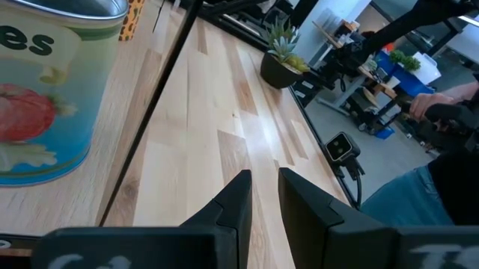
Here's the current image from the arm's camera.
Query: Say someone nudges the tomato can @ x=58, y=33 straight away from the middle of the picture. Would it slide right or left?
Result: Left.
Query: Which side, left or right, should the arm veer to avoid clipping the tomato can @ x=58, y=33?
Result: Right.
